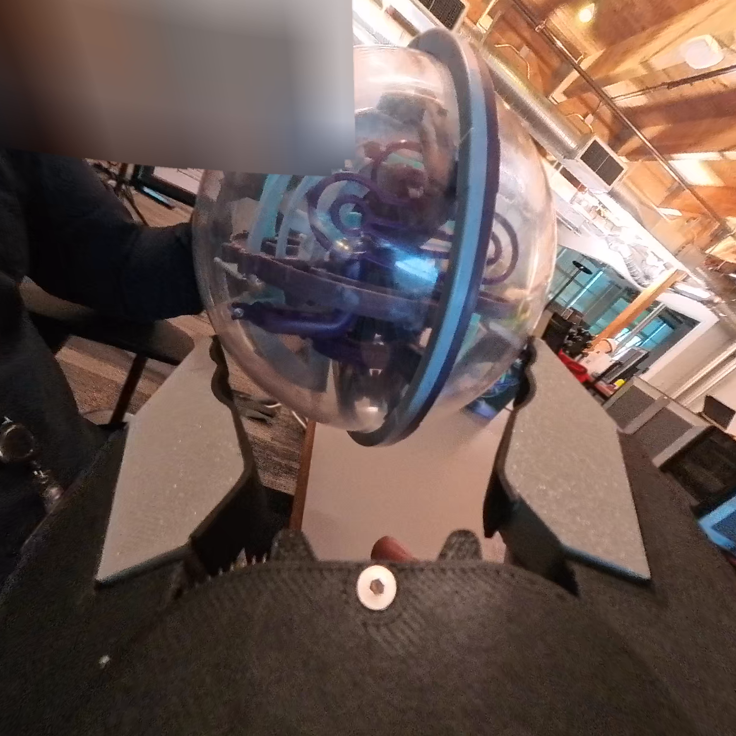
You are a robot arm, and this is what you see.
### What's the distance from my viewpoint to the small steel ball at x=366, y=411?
11.2 cm

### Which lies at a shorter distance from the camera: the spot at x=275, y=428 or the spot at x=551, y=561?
the spot at x=551, y=561

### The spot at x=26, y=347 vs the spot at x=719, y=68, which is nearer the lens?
the spot at x=26, y=347

